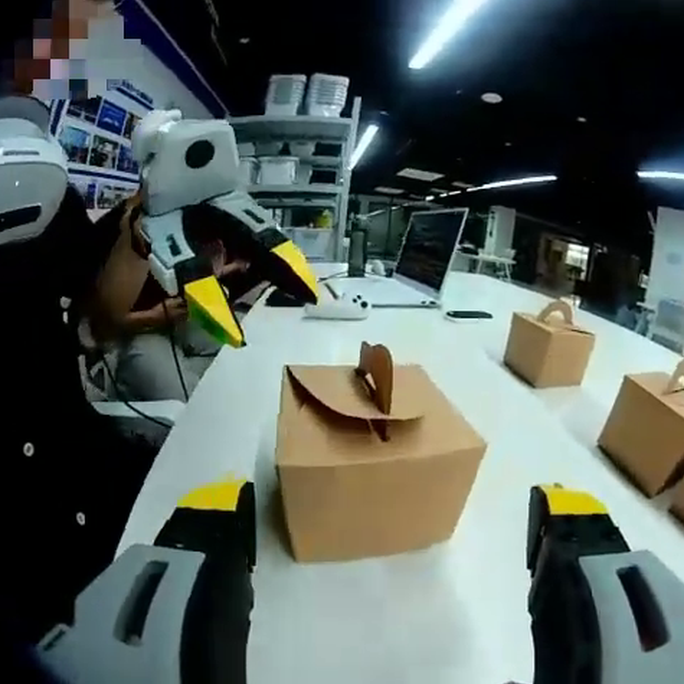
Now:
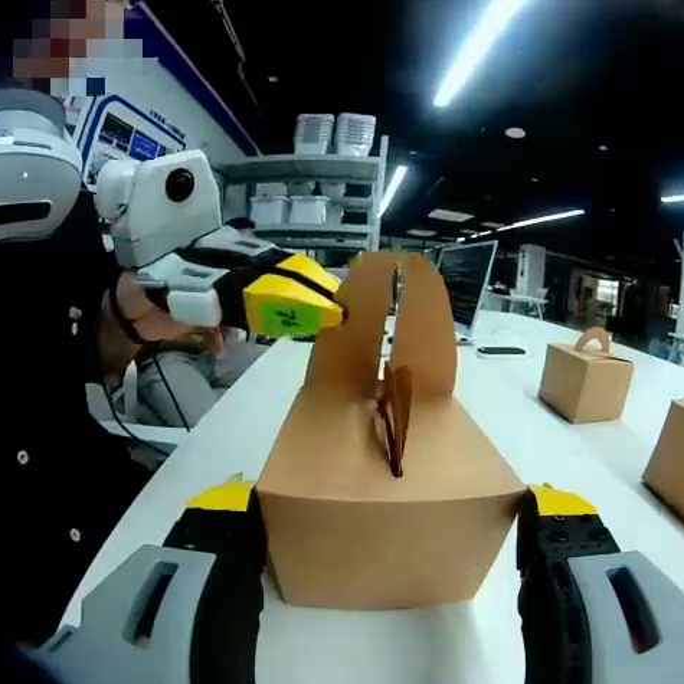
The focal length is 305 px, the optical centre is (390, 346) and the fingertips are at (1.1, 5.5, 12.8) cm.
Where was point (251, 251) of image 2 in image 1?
[256, 226]
